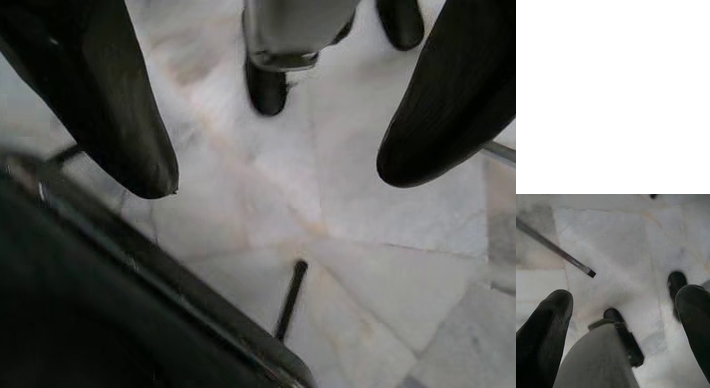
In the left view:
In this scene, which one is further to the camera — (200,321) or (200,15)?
(200,15)

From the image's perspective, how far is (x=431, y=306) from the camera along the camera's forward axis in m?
0.68

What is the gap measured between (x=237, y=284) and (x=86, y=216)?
44.8 centimetres

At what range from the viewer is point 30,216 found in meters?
0.23

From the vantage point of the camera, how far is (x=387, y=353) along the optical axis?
0.69 m

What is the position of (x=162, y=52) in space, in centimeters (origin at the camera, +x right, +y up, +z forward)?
(-16.4, 24.4, 61.4)

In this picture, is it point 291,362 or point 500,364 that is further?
point 500,364

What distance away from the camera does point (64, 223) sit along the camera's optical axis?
0.24m

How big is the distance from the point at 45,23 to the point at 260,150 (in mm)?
569

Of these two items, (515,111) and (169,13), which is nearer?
(515,111)

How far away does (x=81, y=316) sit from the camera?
9.45 inches

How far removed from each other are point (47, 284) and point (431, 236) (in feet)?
2.08

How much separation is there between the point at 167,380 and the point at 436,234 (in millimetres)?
579

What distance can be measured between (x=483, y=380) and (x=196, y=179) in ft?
2.29

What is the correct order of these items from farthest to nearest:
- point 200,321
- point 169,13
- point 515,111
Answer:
point 169,13 > point 200,321 > point 515,111

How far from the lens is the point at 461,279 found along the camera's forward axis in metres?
0.67

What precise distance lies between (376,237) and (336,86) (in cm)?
28.7

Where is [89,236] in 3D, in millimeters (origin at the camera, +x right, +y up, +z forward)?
(-114, -29, 240)

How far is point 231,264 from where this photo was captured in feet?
2.16

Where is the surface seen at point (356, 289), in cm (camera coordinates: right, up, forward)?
(18.9, -18.2, 67.0)

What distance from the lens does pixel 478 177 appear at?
0.65 meters

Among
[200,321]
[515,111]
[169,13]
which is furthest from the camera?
[169,13]

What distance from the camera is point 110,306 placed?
241 millimetres
